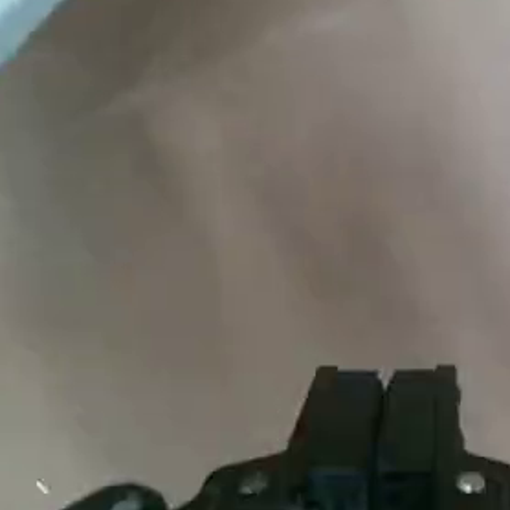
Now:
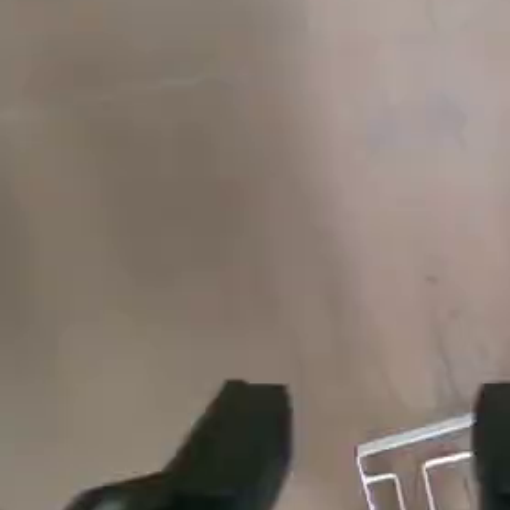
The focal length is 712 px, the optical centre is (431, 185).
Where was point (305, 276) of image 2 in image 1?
out of view
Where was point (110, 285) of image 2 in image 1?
[281, 280]
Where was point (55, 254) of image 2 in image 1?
[215, 248]
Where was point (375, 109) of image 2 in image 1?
out of view
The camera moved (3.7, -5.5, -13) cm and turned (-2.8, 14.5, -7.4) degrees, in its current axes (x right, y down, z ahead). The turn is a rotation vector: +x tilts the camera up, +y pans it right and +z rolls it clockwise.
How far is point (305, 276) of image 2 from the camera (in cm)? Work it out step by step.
Same point in image 1: out of view, so can't triangulate
Depth by eye ≈ 53.6 cm
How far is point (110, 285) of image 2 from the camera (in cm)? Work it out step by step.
Same point in image 1: (281, 280)
Lens distortion: small
Corrected for the turn = (281, 280) rotated by (2.8, -14.5, 7.4) degrees = (69, 218)
Parallax in y = 218 − 285 = -67 px
Pixels from centre = 218 − 185 = 33 px
Depth = (focal length × move down − pixels from centre × move ahead) / parallax = (712 × (-5.5) − 33 × (-13)) / (-67) = (-3916 − (-429)) / (-67) = -3487 / (-67) = 52.0 cm
